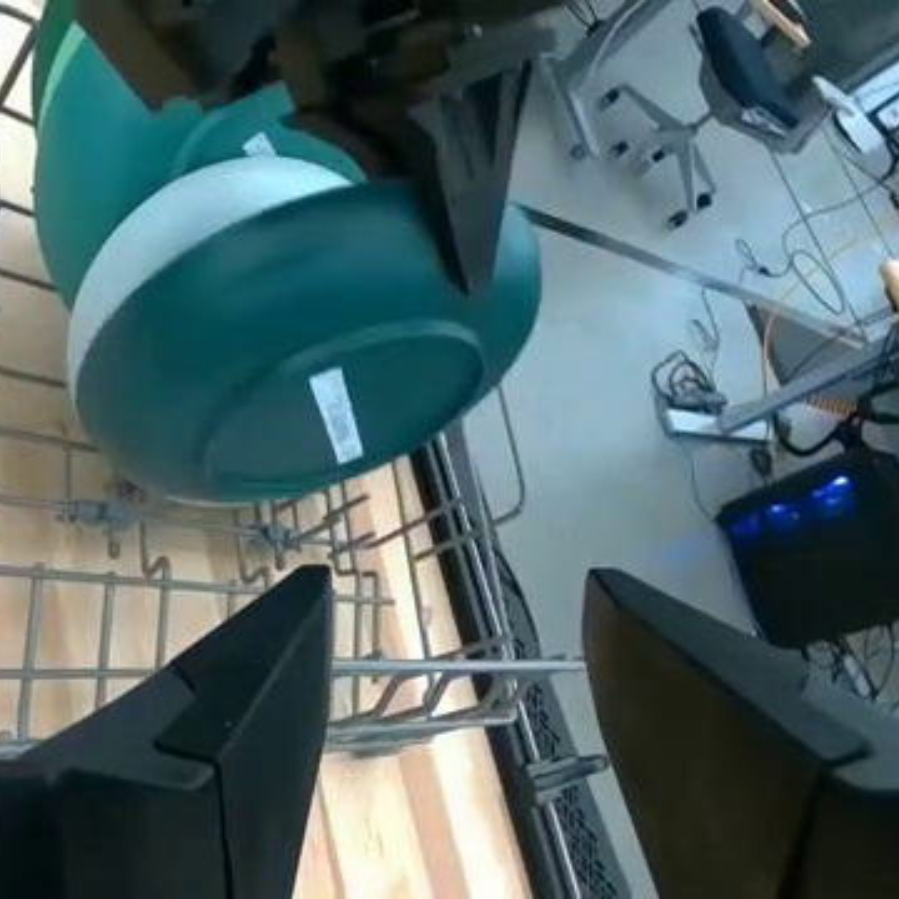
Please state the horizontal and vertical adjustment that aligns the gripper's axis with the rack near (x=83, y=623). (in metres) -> 0.166 left, then 0.169 down
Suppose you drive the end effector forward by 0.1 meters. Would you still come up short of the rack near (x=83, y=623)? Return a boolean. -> true
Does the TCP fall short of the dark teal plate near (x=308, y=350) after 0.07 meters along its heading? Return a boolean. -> true
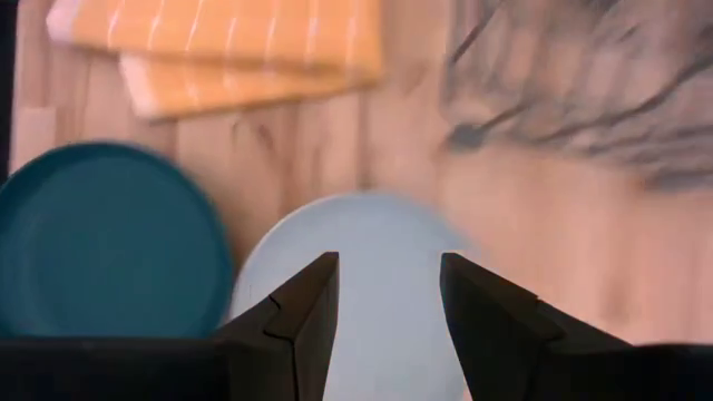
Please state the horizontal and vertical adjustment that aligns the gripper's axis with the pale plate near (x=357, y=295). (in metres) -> 0.013 left, then 0.120 down
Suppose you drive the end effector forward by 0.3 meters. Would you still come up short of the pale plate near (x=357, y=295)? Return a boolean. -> false
